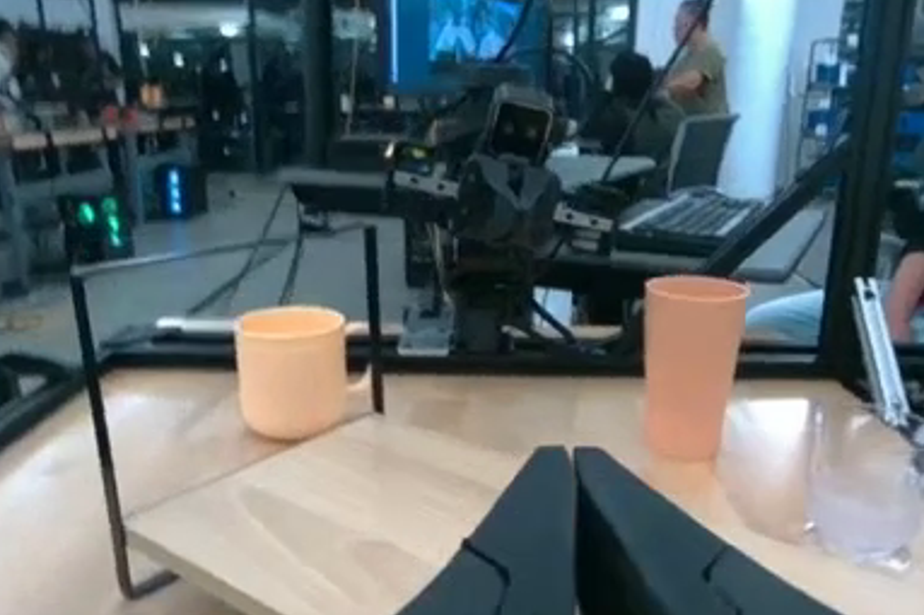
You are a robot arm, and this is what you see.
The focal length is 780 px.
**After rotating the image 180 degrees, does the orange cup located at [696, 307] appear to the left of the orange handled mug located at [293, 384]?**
yes

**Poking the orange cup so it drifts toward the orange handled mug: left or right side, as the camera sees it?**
right

